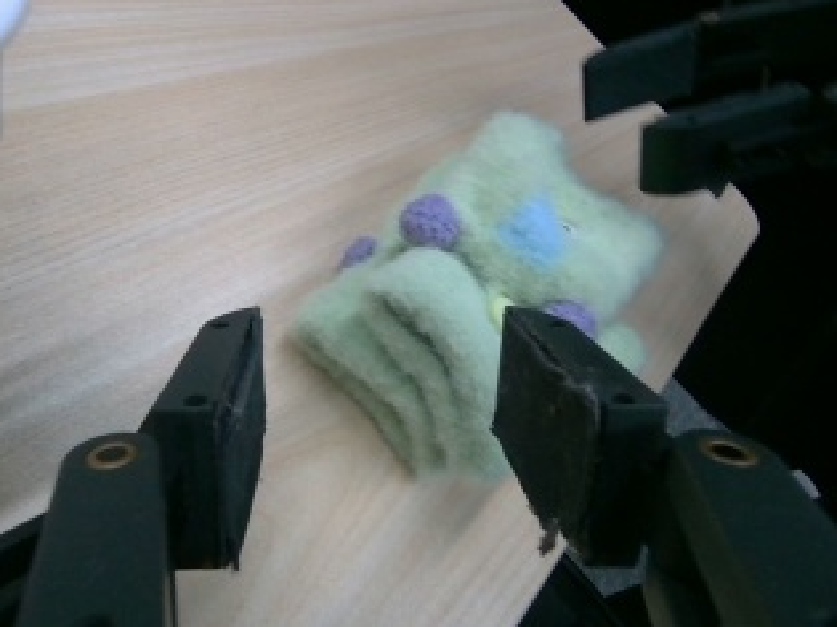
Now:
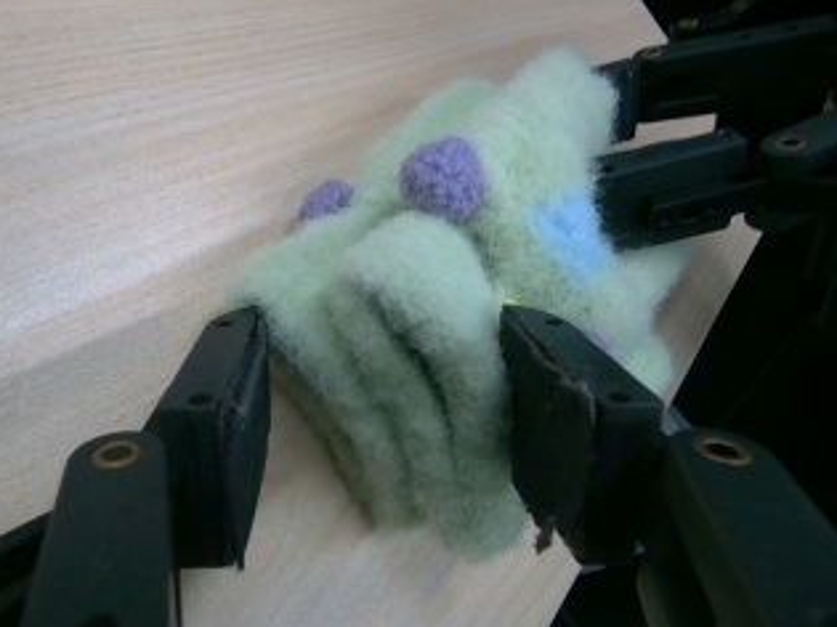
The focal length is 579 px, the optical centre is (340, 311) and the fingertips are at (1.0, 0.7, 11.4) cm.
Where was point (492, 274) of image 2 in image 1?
[483, 280]
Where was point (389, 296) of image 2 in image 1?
[393, 296]
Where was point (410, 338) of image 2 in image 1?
[415, 324]
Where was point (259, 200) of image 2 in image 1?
[313, 254]
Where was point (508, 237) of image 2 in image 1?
[483, 250]
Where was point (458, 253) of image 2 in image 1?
[451, 268]
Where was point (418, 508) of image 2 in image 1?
[443, 446]
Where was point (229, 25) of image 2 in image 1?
[281, 132]
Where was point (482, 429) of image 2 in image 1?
[479, 387]
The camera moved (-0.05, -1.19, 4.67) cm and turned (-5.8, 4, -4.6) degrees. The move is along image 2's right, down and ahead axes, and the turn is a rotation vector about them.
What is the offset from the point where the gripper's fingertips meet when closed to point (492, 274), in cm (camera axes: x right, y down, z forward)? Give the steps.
Same point in image 1: (483, 280)
Lens distortion: small
Corrected for the turn = (483, 280) rotated by (5.8, -4, 4.6) degrees = (446, 232)
Shift in x = 446 - 492 = -46 px
Pixels from centre = 446 - 340 = 106 px
Depth = (focal length · move right - pixels from centre · move ahead) / shift = (579 · (-0.05) - 106 · 4.67) / (-46) = (-28.95 - 495.02) / (-46) = -523.97 / (-46) = 11.4 cm
Right of the camera = (x - centre x) · depth / focal length = (492 - 340) · 11.4 / 579 = 3.0 cm
Down from the camera = (y - centre y) · depth / focal length = (274 - 311) · 11.4 / 579 = -0.7 cm
From the fingertips = (right, down, depth) - fingertips = (3.0, -0.7, 11.4) - (1.0, 0.7, 11.4) = (2.0, -1.4, 0.0) cm
Between the fingers? maybe
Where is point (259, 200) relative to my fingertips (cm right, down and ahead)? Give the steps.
Same point in image 1: (313, 254)
Lens distortion: small
Corrected for the turn = (313, 254) rotated by (5.8, -4, 4.6) degrees = (279, 190)
Shift in x = 279 - 259 = 20 px
Pixels from centre = 279 - 340 = -61 px
Depth = (focal length · move right - pixels from centre · move ahead) / shift = (579 · (-0.05) - (-61) · 4.67) / 20 = (-28.95 - (-284.87)) / 20 = 255.92 / 20 = 12.8 cm
Right of the camera = (x - centre x) · depth / focal length = (259 - 340) · 12.8 / 579 = -1.8 cm
Down from the camera = (y - centre y) · depth / focal length = (200 - 311) · 12.8 / 579 = -2.5 cm
From the fingertips = (right, down, depth) - fingertips = (-1.8, -2.5, 12.8) - (1.0, 0.7, 11.4) = (-2.8, -3.2, 1.4) cm
Between the fingers? no
